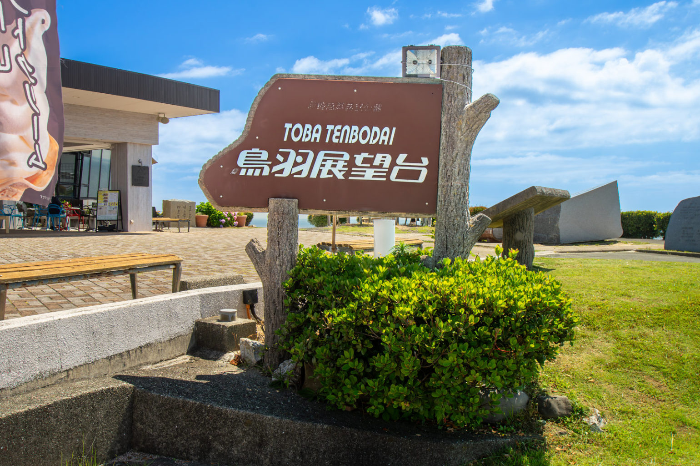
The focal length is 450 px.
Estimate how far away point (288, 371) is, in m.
3.582
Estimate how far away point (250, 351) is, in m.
4.051
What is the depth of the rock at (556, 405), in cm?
335.0
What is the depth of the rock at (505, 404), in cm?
322.3
